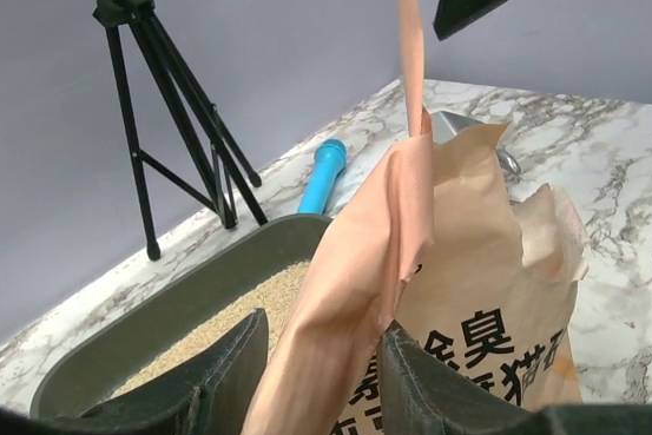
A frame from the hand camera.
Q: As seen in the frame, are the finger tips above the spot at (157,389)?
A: yes
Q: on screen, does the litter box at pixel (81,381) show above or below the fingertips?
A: below
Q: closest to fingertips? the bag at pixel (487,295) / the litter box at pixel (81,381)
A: the bag
